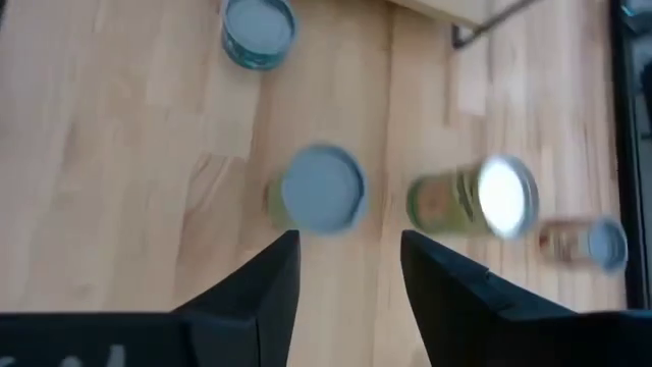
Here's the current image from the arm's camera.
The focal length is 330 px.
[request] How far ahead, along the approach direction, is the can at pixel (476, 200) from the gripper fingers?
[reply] 0.145 m
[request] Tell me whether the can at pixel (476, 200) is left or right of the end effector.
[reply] right
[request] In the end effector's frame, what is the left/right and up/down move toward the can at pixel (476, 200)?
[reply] right by 0.110 m and down by 0.046 m
